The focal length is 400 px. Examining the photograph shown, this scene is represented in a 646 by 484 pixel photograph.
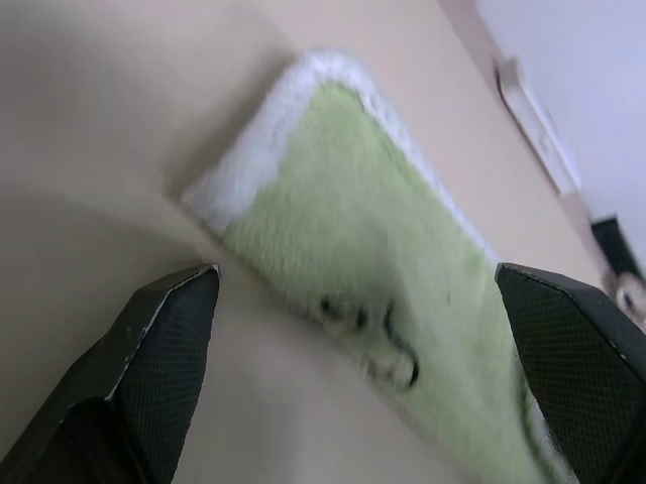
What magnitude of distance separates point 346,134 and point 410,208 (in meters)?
0.041

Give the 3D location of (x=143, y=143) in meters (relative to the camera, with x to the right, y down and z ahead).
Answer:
(-0.041, -0.023, 0.091)

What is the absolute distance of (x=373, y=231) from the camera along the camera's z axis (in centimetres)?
13.3

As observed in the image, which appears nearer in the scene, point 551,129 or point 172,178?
point 172,178

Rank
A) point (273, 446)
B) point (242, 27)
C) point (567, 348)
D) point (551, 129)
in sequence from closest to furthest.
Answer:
point (567, 348) < point (273, 446) < point (242, 27) < point (551, 129)

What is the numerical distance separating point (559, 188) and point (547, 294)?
53.4cm

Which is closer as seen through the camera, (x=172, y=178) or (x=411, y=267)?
(x=172, y=178)

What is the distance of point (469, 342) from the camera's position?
169mm

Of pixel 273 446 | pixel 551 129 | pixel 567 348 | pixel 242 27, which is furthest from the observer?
pixel 551 129

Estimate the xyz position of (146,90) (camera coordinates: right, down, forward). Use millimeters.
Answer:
(-42, -37, 94)

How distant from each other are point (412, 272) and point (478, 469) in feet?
0.268

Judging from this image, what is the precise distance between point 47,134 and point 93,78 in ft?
0.058

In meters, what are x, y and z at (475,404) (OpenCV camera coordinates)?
(0.062, 0.065, 0.159)

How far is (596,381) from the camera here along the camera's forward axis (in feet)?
0.211

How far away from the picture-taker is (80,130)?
0.082 m

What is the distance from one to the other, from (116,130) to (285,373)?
7.0cm

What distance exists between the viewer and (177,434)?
71 millimetres

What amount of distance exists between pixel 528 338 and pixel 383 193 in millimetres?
74

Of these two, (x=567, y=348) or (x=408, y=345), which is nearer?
(x=567, y=348)

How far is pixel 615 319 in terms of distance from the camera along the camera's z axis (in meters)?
0.066

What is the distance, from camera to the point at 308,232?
0.365 feet

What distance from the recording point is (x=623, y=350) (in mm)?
60

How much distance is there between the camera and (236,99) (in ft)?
0.364
